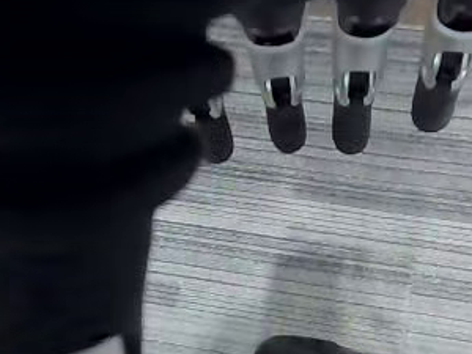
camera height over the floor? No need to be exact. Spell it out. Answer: Fifty-seven centimetres
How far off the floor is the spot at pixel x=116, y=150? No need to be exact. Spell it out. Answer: Fifty-two centimetres
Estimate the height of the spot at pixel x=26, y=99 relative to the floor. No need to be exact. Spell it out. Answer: Fifty-three centimetres
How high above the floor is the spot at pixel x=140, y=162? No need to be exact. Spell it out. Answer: Fifty-two centimetres
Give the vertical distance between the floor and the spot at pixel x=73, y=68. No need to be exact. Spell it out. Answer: Fifty-three centimetres
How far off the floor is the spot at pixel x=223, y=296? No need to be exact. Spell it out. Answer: Zero centimetres
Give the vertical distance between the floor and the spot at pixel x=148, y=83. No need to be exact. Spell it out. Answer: Fifty-two centimetres
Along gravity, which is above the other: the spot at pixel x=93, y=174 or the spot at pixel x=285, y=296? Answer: The spot at pixel x=93, y=174
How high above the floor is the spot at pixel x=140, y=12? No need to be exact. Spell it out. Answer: Fifty-two centimetres
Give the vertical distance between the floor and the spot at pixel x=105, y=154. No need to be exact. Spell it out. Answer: Fifty-two centimetres
